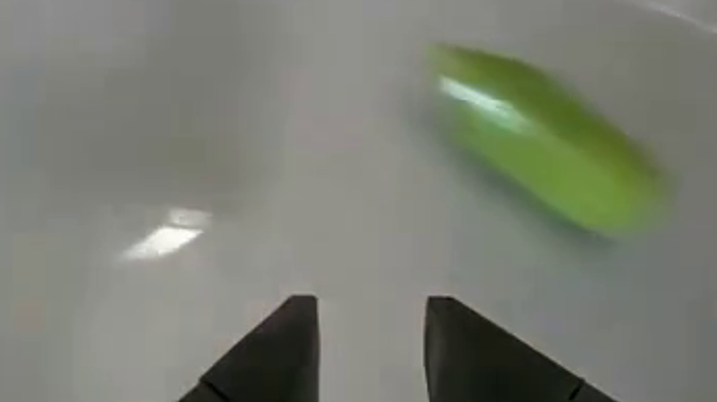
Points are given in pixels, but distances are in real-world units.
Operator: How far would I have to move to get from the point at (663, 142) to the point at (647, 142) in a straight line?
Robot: 13 mm.
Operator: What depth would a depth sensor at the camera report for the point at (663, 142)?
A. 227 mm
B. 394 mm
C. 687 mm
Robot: B
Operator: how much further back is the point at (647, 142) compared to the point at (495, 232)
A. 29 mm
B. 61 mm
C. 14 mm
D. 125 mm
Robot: B
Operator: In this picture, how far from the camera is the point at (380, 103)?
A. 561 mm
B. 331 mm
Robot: B
